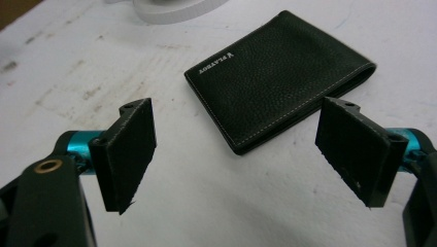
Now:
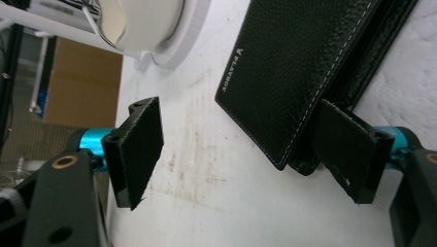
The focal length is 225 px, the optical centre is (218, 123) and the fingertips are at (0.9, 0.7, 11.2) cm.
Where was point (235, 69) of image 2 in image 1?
[219, 64]
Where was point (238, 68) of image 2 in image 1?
[223, 65]
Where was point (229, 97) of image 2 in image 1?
[203, 79]
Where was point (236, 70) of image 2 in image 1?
[220, 65]
